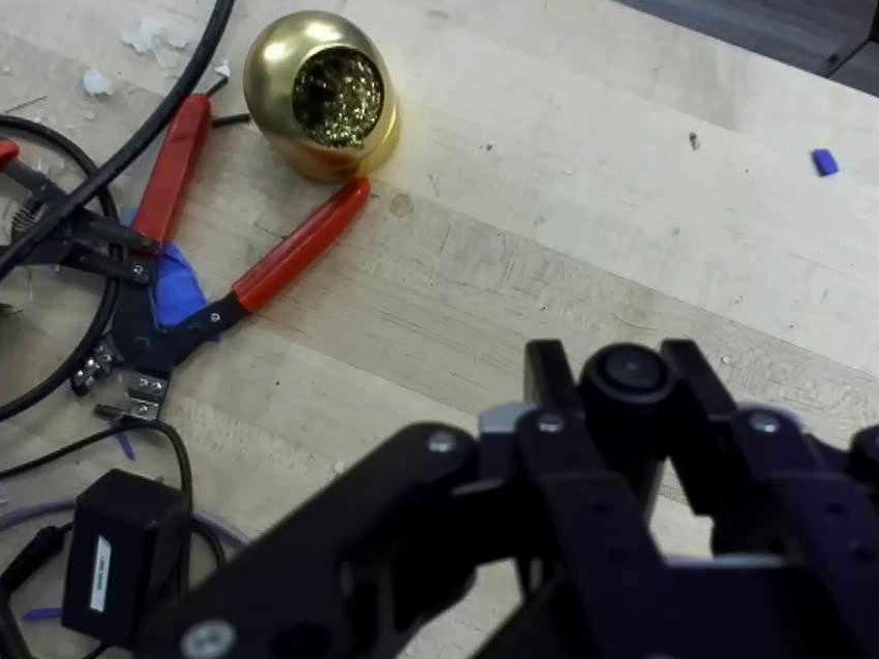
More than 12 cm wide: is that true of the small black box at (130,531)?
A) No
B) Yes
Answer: A
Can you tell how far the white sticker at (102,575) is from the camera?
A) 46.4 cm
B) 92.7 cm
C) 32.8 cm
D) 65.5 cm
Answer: C
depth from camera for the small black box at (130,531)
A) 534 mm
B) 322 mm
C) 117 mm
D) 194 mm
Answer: B
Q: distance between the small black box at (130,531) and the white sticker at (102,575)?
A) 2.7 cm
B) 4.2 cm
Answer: A
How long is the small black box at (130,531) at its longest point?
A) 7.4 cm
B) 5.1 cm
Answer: A
